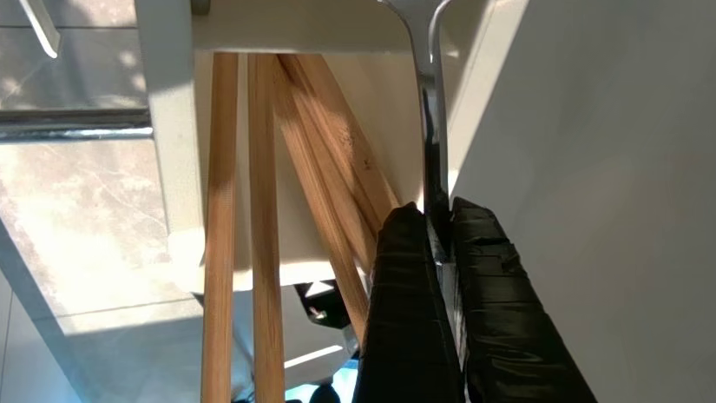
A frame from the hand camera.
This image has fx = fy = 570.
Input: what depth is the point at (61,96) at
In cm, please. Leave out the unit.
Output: 69.1
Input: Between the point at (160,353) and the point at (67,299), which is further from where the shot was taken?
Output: point at (160,353)
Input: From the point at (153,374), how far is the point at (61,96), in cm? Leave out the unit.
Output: 76.8
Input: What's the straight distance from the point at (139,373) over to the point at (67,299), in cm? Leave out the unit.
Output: 30.5
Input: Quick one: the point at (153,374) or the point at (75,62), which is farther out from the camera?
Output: point at (153,374)
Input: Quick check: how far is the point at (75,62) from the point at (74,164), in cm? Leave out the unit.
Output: 19.2
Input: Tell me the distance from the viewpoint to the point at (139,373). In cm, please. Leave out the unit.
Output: 124.4
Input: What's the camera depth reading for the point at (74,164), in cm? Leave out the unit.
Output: 81.0
